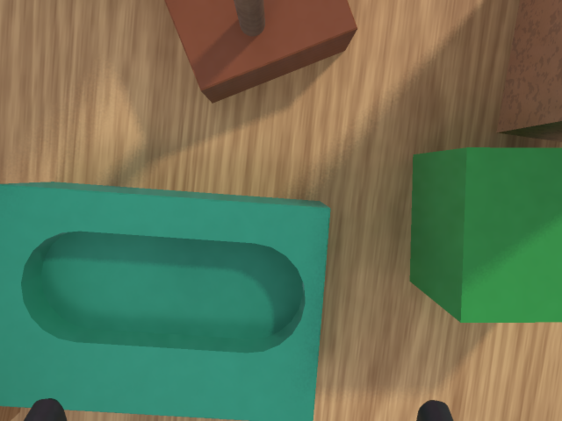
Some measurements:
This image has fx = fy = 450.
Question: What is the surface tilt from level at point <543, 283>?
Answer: 0 deg

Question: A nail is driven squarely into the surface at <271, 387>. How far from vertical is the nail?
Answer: 0 deg

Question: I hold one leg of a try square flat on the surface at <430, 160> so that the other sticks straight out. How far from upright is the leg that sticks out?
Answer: 90 deg

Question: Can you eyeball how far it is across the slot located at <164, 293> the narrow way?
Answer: 3.9 cm

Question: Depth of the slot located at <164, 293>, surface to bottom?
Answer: 1.3 cm

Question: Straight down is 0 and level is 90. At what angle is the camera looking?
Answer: 5 deg

